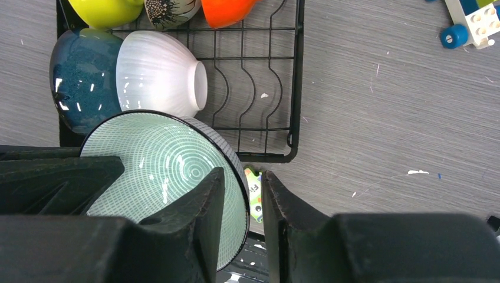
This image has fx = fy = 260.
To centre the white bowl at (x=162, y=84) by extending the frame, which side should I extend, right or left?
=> left
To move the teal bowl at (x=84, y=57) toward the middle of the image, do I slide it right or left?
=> right
